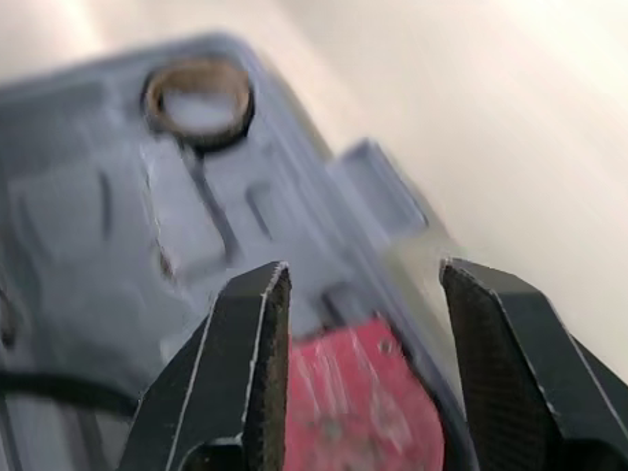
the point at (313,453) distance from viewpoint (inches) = 6
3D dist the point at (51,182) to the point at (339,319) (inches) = 4
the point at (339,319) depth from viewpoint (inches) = 7
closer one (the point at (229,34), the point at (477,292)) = point at (477,292)
